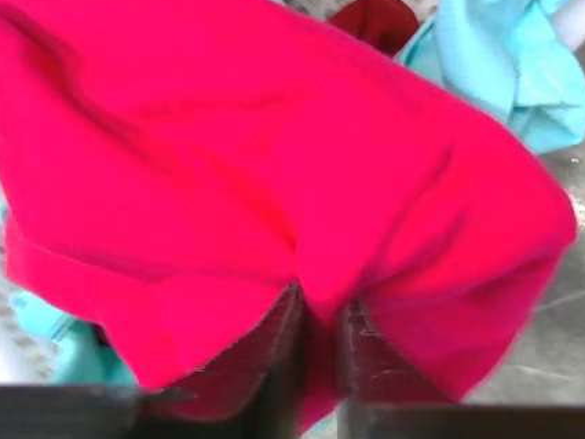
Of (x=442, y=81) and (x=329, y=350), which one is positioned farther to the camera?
(x=442, y=81)

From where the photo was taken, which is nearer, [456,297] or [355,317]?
[355,317]

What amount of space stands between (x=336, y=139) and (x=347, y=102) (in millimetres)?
10

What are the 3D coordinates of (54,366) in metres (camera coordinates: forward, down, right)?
(0.274, 0.073, -0.117)

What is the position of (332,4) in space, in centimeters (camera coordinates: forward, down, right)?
(30.6, -12.1, 2.3)

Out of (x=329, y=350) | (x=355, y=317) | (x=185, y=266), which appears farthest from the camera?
(x=185, y=266)

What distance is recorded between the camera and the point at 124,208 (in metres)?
0.160

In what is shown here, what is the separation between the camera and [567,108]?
0.155 m

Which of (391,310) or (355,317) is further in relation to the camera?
(391,310)

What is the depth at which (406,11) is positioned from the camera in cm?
27.0

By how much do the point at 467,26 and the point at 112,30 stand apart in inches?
4.01

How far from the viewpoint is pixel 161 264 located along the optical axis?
6.42 inches

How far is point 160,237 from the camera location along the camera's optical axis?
0.159 metres

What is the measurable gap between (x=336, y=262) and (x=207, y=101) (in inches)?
2.32

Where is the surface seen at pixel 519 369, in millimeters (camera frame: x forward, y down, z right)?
(260, 76, 115)

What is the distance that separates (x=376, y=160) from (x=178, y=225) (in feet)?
0.195

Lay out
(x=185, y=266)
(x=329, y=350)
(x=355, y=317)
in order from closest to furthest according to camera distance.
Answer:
(x=355, y=317) → (x=329, y=350) → (x=185, y=266)

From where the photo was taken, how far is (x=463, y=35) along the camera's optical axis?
14.8cm

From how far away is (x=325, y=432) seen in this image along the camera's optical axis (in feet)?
0.998

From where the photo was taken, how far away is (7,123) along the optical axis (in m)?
0.167

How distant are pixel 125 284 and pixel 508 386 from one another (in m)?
0.193

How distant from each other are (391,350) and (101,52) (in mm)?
124

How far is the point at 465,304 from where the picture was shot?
0.495 ft
